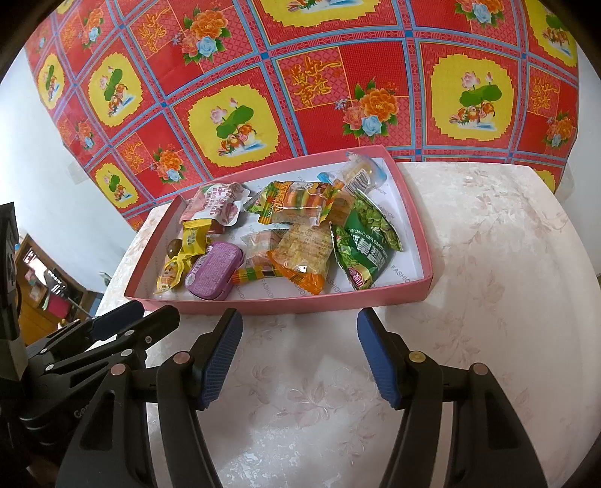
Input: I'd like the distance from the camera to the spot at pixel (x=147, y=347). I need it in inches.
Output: 4.3 in.
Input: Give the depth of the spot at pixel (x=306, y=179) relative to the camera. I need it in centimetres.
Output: 25.4 cm.
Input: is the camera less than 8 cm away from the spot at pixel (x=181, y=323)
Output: No.
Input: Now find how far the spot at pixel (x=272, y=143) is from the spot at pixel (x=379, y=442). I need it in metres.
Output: 0.308 m.
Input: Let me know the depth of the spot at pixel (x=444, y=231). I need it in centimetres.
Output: 17.2 cm.
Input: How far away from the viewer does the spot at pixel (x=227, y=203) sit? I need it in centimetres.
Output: 24.3 cm.
